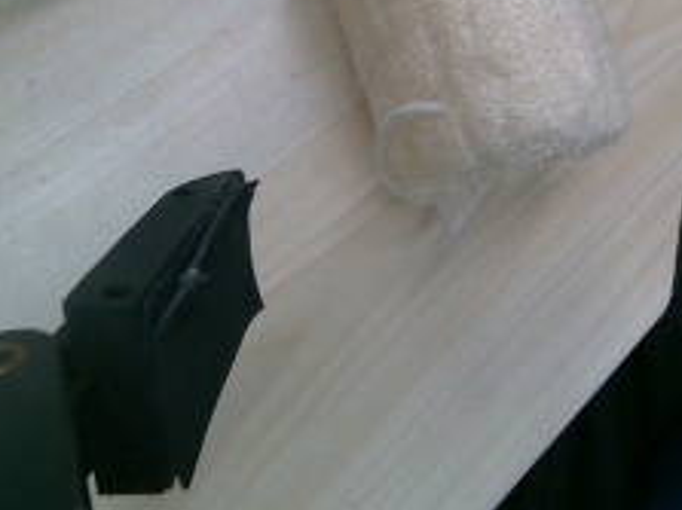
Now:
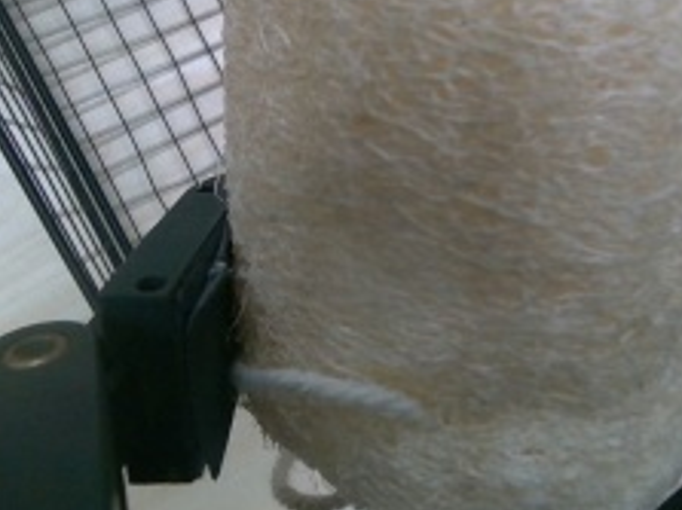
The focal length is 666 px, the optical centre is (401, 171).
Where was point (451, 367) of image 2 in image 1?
moved
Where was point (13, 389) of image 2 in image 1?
on the gripper
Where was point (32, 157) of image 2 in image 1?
out of view
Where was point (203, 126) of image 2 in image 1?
out of view
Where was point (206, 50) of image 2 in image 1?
out of view
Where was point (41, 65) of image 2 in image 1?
out of view
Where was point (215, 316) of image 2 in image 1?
on the gripper
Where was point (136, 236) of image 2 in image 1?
out of view
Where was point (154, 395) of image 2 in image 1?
on the gripper
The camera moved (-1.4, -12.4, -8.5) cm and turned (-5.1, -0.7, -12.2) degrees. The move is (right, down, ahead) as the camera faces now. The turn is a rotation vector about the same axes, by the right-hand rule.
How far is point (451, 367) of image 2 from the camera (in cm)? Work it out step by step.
In image 1: it moved, so can't triangulate
Depth by eye ≈ 6.2 cm
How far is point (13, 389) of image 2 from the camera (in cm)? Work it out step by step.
In image 1: it moves with the camera, so can't triangulate
Depth by eye ≈ 6.0 cm
